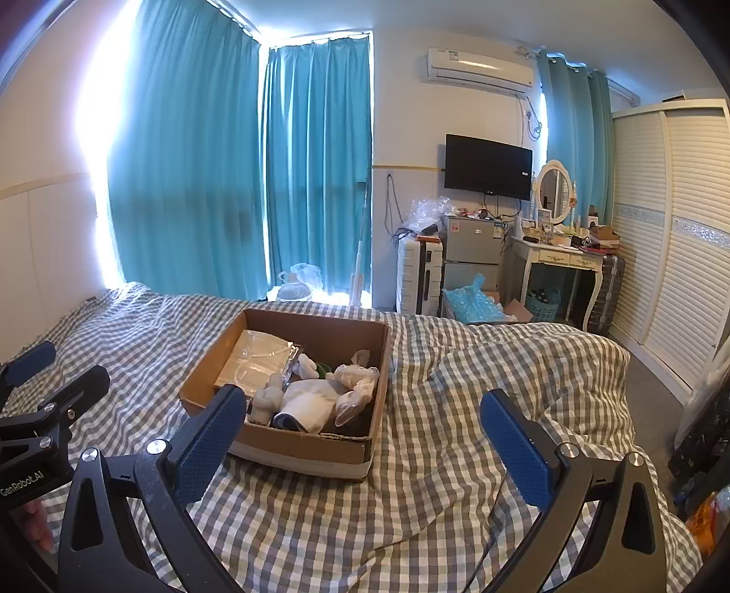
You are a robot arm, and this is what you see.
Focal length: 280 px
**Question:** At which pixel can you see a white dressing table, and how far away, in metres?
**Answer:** x=563, y=261, 1.63 m

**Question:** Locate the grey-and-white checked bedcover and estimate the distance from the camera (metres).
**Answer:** x=456, y=502, 0.23 m

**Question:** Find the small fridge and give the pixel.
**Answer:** x=472, y=251

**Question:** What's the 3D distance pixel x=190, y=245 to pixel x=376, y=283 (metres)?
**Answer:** Roughly 1.46 m.

